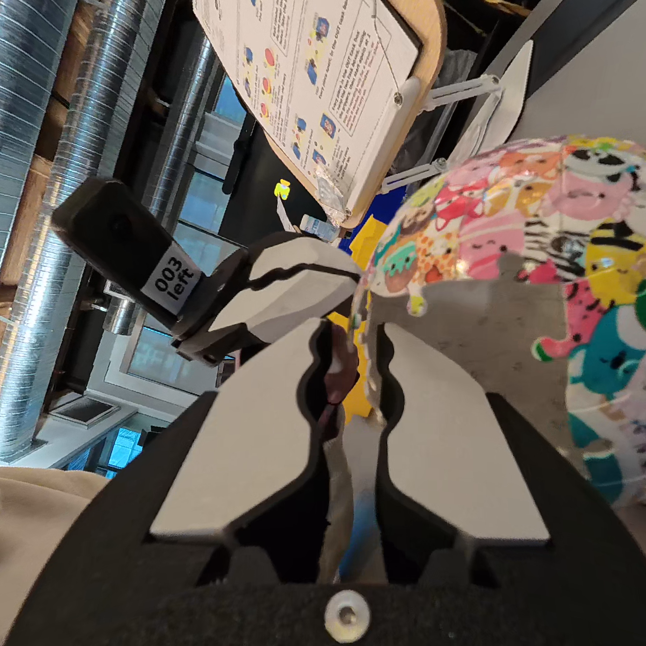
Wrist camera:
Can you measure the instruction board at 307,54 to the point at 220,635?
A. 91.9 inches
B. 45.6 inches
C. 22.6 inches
C. 22.6 inches

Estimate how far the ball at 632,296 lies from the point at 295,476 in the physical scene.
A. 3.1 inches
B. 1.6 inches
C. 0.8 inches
A. 3.1 inches

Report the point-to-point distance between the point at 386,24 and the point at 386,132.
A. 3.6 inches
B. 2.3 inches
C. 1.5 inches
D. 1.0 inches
A. 3.6 inches

